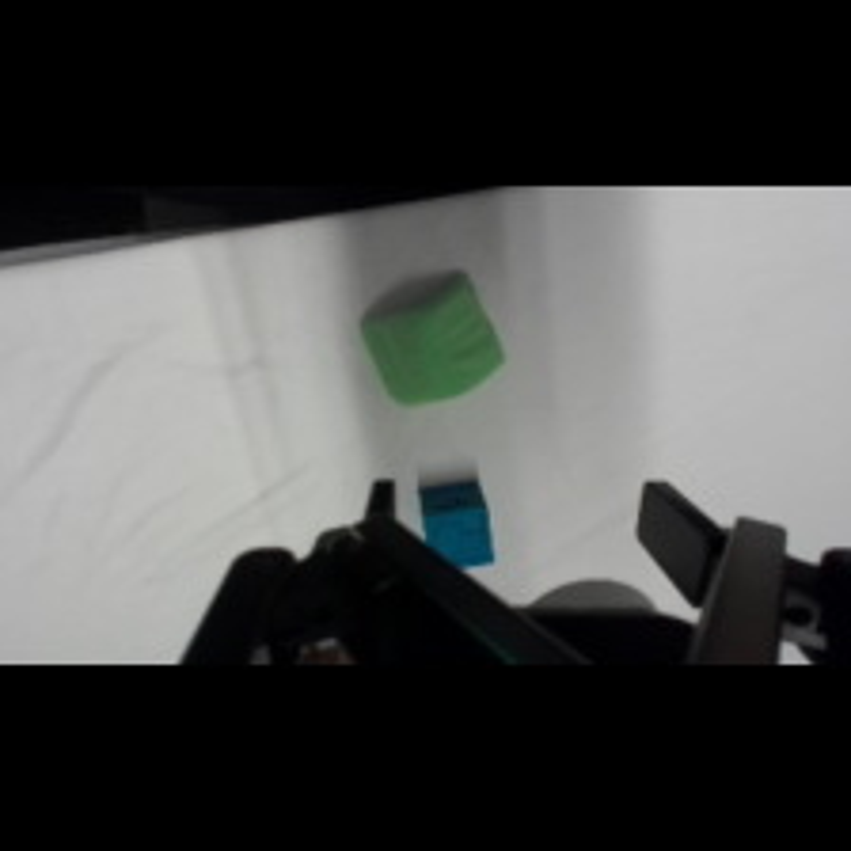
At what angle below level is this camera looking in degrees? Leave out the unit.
74
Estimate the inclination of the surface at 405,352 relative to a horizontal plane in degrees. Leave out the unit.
35
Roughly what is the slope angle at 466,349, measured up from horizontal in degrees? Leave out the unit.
33
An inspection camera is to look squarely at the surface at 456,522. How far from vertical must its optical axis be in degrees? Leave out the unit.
2
